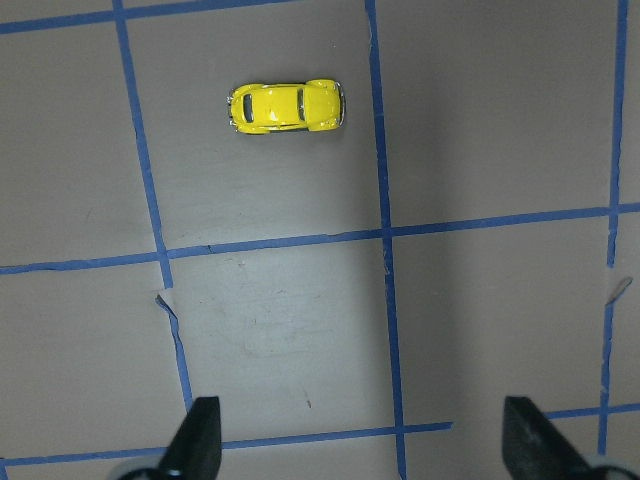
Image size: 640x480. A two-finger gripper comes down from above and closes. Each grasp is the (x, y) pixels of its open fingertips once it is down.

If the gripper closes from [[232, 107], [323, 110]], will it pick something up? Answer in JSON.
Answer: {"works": false, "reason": "too_narrow"}

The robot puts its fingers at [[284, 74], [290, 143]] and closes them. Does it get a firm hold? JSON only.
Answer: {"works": true}

